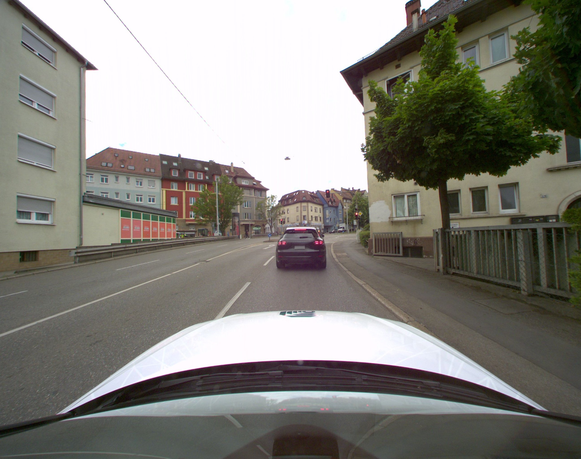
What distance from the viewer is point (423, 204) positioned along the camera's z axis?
9.92 metres

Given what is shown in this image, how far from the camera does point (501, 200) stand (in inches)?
336

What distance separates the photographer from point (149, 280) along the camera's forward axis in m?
6.99

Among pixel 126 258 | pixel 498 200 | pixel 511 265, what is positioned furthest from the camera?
pixel 126 258

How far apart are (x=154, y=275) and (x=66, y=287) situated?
87.2 inches

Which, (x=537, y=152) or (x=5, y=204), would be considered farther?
(x=5, y=204)

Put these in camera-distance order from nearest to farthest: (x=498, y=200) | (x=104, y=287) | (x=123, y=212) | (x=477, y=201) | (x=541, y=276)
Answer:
(x=541, y=276)
(x=104, y=287)
(x=498, y=200)
(x=477, y=201)
(x=123, y=212)

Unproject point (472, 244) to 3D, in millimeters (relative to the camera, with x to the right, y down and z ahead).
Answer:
(3980, 362, 4860)

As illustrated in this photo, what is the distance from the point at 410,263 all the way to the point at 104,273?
11929 mm

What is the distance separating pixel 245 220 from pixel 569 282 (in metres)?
58.6

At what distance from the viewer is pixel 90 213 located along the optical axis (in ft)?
46.0

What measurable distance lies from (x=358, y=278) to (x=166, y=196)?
53337 mm

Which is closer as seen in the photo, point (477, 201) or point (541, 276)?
point (541, 276)

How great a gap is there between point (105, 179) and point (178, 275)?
177 ft

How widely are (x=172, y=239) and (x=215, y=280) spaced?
15806mm

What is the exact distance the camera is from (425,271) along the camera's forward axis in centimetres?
631

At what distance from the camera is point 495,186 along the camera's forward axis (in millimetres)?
8522

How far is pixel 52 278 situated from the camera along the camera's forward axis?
312 inches

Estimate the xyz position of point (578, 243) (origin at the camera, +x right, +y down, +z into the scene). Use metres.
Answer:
(3.92, 0.21, 3.00)

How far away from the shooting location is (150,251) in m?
16.8

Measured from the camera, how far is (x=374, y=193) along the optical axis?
11.2 meters

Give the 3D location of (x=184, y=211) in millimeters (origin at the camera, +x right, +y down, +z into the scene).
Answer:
(-25850, -3804, 50972)

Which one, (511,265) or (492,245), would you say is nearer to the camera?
(511,265)
